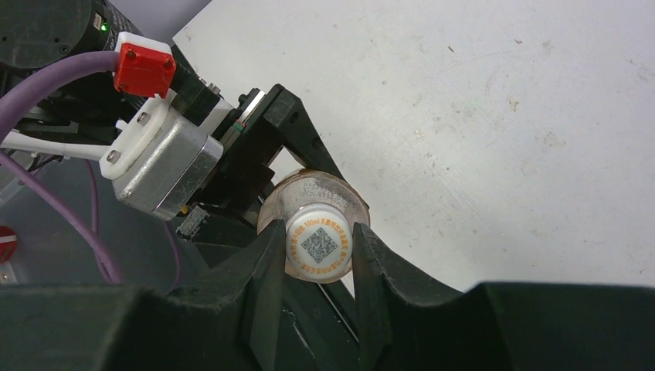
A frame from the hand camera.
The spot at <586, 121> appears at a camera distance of forty-four centimetres.
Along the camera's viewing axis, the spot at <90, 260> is sixty-two centimetres out.
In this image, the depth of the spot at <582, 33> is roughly forty-six centimetres.
